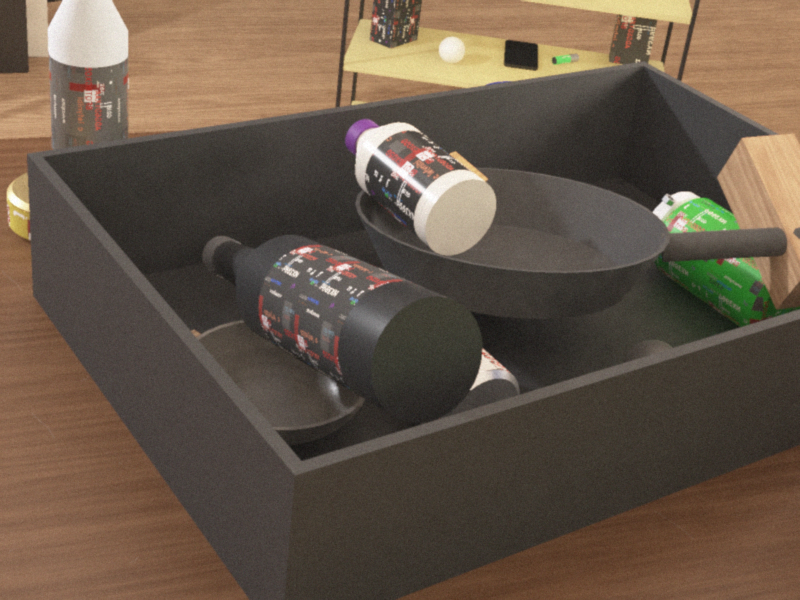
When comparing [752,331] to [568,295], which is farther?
[568,295]

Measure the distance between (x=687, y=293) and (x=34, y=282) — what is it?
21.06 inches

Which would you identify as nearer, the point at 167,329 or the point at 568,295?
the point at 167,329

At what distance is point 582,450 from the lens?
796 millimetres

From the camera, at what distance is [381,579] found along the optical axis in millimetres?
749

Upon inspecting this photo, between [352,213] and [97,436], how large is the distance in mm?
349

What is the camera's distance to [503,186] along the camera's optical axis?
1.105 m

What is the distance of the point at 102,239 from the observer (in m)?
0.848

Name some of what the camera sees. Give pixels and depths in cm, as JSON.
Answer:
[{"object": "bottle", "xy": [421, 185], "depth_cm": 94.4}]

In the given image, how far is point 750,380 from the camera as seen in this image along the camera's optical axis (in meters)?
0.862

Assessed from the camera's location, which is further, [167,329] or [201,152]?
[201,152]

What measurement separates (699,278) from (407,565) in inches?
16.81

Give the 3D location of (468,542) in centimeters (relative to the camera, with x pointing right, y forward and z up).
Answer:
(4.1, 77.8, -14.4)

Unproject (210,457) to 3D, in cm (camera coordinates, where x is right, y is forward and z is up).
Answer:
(-11.0, 75.9, -9.1)

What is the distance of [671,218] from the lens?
109.1 centimetres

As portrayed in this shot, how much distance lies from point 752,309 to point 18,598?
591mm

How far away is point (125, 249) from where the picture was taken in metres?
1.018

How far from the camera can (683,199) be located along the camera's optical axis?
1105mm
